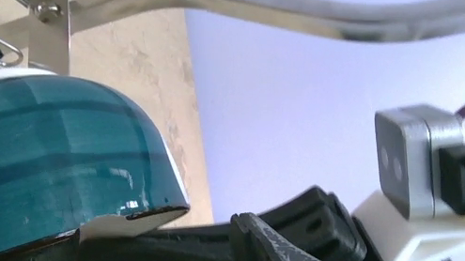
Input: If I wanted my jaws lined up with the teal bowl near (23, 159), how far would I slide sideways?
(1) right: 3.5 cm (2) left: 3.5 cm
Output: 2
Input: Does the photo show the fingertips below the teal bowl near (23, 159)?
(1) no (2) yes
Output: 2
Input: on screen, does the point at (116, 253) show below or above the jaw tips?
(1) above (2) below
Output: 2
